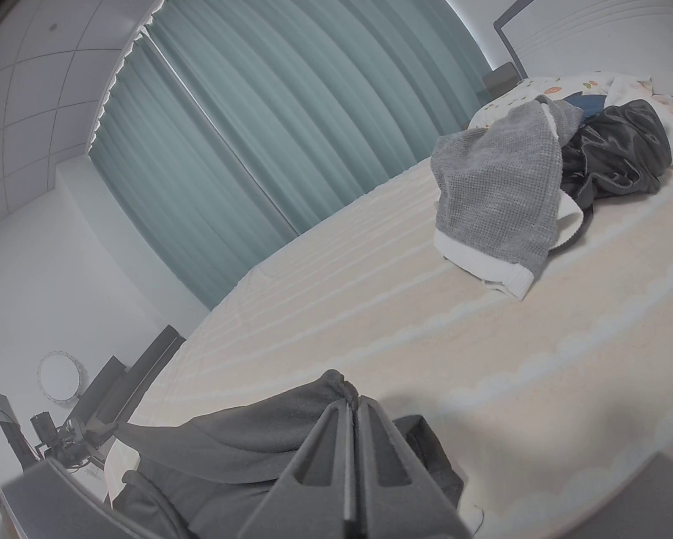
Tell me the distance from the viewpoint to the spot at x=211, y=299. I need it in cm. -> 223.4 centimeters
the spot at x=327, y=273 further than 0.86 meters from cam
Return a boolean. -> False
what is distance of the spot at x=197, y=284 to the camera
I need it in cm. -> 213.9 centimeters
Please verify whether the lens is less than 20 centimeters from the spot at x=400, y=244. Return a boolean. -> False
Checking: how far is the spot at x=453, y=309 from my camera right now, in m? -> 0.182 meters
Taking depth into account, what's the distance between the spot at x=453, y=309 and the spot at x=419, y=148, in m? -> 1.380 meters
